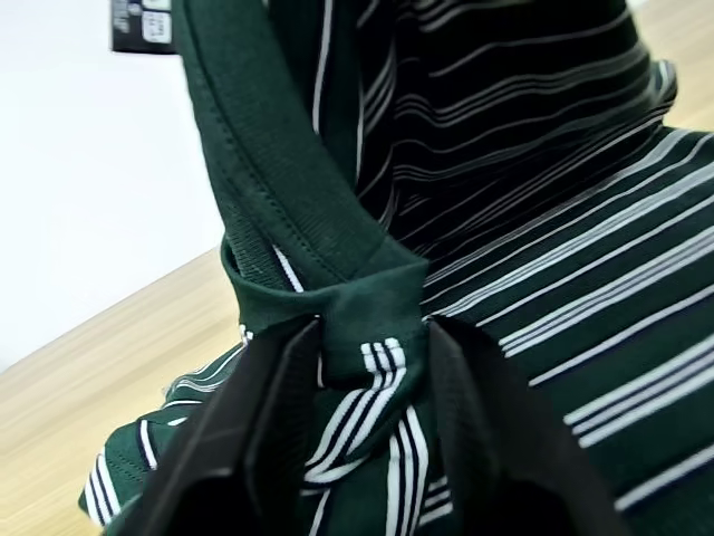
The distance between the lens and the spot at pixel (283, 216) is 0.089 metres.
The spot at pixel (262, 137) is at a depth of 0.087 metres.
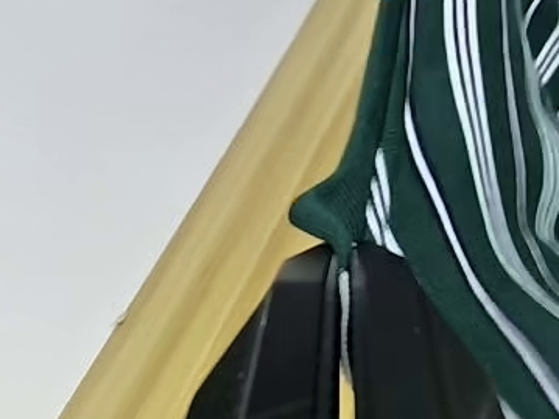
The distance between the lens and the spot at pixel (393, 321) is 0.067 metres.
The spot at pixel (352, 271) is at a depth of 0.082 metres.
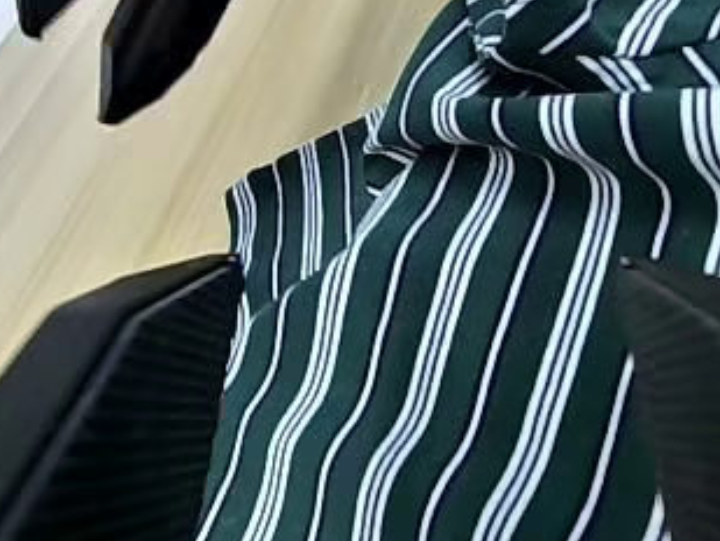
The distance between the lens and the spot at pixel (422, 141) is 0.250 metres.
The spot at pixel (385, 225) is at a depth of 0.250 metres.
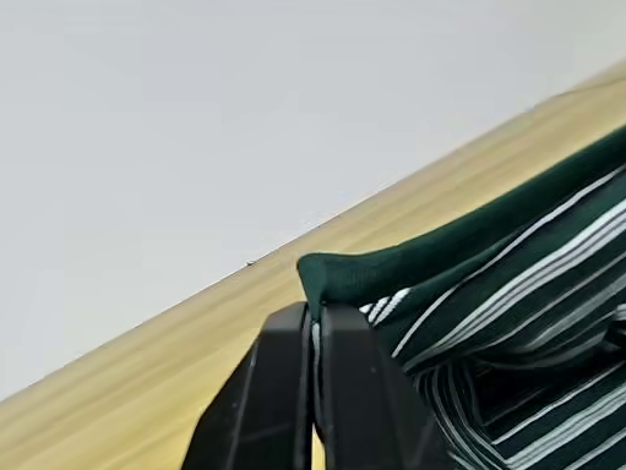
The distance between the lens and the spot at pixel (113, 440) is 0.419 metres.
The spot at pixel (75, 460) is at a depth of 0.411 metres.
